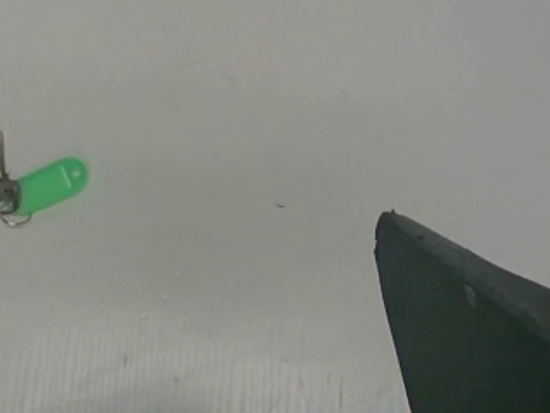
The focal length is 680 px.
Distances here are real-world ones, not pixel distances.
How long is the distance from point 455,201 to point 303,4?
155 mm

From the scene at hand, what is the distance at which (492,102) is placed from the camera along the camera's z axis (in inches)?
17.04

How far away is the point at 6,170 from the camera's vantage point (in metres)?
0.37

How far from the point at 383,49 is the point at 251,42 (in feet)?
0.28

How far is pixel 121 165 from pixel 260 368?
0.14 meters

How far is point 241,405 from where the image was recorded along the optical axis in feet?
1.17

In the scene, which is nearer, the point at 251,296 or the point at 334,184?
the point at 251,296

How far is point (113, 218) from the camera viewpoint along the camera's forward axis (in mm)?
370

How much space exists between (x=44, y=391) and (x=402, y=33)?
302 millimetres

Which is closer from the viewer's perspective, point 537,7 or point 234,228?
point 234,228

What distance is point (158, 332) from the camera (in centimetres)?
35.7

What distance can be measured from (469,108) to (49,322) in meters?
0.28

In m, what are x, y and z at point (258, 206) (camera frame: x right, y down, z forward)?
(-0.010, 0.000, 0.387)

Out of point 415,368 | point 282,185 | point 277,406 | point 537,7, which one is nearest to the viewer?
point 415,368

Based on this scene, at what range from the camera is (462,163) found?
1.370 feet

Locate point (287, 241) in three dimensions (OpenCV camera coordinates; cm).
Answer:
(0.6, 1.9, 38.5)

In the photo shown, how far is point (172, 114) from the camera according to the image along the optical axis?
394 millimetres

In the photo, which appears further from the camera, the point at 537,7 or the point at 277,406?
the point at 537,7

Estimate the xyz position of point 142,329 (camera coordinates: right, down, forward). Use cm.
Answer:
(-7.0, 6.5, 35.7)

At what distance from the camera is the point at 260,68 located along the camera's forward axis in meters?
0.41

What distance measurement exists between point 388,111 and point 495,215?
0.09 meters

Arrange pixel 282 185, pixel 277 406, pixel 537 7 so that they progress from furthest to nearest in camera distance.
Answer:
1. pixel 537 7
2. pixel 282 185
3. pixel 277 406

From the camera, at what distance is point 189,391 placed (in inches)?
13.86
